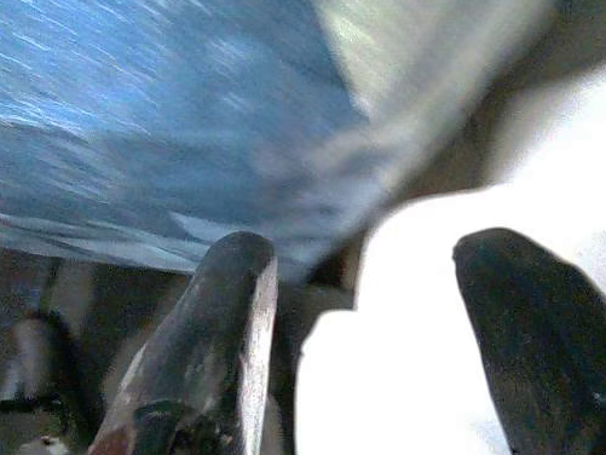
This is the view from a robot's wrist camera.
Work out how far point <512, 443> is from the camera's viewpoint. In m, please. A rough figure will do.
That's 0.08 m.

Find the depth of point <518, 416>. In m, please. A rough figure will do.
The camera is 0.08 m from point <518, 416>.

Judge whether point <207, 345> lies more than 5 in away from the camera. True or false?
False

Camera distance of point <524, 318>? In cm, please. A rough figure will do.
Estimated at 7 cm.

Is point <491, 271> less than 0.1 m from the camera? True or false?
True

